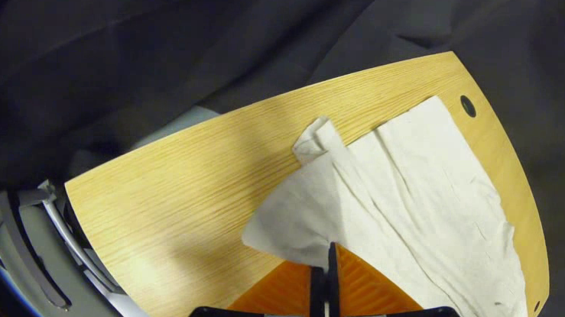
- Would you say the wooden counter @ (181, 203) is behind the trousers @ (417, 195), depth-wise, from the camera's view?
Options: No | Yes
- No
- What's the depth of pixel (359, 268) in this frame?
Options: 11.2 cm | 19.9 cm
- 11.2 cm
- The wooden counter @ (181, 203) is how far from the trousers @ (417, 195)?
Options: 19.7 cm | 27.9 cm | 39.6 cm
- 27.9 cm
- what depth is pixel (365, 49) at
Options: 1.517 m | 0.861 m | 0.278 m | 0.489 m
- 0.489 m
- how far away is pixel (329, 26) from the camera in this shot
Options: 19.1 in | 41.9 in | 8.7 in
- 19.1 in
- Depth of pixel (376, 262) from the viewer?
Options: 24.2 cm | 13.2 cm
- 24.2 cm
